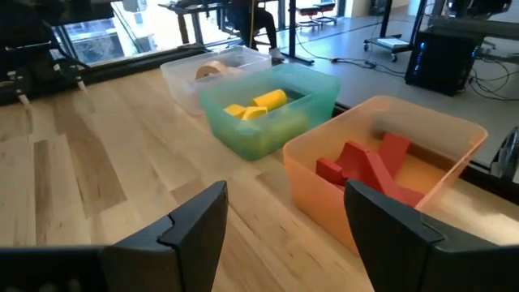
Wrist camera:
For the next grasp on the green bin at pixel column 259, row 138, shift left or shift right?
left
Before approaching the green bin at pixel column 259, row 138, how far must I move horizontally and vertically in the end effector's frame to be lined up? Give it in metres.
0.017 meters to the left / 0.050 meters down
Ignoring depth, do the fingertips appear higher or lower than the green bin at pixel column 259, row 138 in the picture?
lower
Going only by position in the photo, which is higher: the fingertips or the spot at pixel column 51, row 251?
the fingertips
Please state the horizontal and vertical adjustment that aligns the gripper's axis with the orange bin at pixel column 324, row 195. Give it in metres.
0.041 meters to the right / 0.062 meters down
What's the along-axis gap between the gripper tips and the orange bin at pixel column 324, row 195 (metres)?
0.102 meters
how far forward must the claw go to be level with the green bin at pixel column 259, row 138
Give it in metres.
0.219 meters
